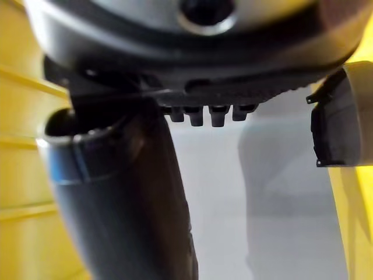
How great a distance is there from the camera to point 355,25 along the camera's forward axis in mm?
53

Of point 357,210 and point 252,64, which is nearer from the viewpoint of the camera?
point 252,64

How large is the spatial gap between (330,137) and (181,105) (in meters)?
0.090

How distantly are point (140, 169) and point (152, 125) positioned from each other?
1.8 cm

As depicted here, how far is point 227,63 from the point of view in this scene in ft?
0.205

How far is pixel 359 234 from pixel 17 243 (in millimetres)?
176

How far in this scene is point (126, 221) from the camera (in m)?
0.062

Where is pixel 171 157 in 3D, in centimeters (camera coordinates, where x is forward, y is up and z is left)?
(7.4, -0.6, 0.8)

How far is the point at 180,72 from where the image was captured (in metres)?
0.065

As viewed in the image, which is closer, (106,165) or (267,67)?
(106,165)

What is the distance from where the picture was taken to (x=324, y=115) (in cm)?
9.6

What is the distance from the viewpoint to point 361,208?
0.082 m

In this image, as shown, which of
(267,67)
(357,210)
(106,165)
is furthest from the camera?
(357,210)

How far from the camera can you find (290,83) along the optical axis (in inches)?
2.03

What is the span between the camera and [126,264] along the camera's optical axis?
0.206ft

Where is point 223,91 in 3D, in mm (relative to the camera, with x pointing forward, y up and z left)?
(76, 22, -15)

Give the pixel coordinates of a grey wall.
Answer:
(233,193)
